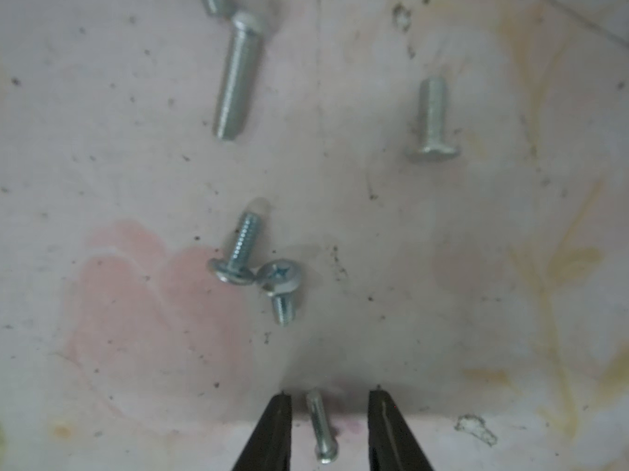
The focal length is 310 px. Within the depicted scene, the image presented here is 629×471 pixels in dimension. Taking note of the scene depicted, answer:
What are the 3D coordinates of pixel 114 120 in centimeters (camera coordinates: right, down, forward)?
(-4.7, -2.5, 7.5)

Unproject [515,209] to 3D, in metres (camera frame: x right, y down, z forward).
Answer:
(0.053, -0.006, 0.081)

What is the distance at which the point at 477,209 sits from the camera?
0.081 m

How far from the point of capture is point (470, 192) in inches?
3.13

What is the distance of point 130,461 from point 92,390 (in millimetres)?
31

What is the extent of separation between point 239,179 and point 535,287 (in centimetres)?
8.7

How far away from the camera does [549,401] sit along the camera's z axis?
10.2 cm

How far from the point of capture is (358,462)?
0.112 metres

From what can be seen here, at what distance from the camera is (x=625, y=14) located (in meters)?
0.066

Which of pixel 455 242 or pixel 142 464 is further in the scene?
pixel 142 464

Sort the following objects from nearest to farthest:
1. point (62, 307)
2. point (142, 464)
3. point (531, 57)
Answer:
point (531, 57) < point (62, 307) < point (142, 464)

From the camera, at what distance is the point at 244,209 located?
0.270 feet

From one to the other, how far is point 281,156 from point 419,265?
0.046m

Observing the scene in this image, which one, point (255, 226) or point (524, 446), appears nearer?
point (255, 226)

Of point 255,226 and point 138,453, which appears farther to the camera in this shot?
point 138,453

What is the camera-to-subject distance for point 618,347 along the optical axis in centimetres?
9.4

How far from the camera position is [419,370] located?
98mm

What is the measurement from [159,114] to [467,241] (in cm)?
8.3

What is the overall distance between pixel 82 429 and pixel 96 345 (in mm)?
34

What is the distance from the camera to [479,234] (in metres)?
0.083

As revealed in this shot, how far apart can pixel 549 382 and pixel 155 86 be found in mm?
139

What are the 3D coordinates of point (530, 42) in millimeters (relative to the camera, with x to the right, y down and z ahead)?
(49, -40, 68)

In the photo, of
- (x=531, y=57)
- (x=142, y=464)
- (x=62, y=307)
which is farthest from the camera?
(x=142, y=464)
